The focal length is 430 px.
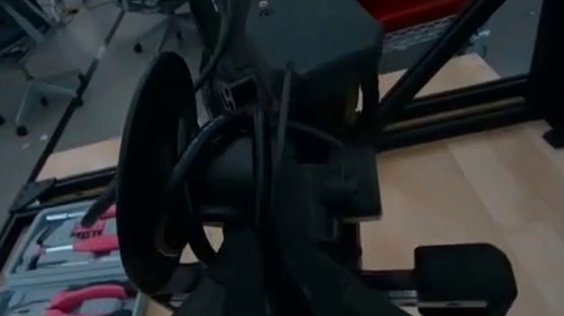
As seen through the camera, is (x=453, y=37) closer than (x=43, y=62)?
Yes

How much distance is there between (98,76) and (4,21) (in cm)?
70.7

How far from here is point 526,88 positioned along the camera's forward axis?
0.550m

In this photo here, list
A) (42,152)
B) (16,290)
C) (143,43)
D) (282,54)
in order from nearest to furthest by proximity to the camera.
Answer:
1. (282,54)
2. (16,290)
3. (42,152)
4. (143,43)

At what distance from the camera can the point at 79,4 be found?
13.910ft

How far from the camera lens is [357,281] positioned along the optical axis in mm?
75

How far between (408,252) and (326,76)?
0.290m

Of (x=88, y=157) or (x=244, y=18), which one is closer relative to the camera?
(x=244, y=18)

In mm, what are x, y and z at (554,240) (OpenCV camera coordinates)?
(248, 77, 413)

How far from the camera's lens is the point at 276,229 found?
0.101 meters

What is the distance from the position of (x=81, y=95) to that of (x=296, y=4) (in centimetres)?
294.2

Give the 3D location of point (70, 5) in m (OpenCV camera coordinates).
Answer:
(-2.217, -1.597, 4.246)

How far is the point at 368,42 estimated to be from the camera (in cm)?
19.7

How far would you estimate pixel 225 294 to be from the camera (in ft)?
0.220

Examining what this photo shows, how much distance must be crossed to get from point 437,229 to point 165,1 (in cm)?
283.7

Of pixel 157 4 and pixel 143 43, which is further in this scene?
pixel 143 43

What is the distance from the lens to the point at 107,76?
298.8 cm

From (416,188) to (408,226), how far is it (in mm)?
57

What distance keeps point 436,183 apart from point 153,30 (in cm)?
335.7

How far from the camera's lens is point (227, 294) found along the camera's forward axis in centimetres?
6.7

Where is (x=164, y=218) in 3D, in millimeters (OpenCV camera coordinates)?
(-33, 17, 114)

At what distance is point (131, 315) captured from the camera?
1.355ft

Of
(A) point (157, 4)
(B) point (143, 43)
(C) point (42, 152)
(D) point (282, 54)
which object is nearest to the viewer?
(D) point (282, 54)
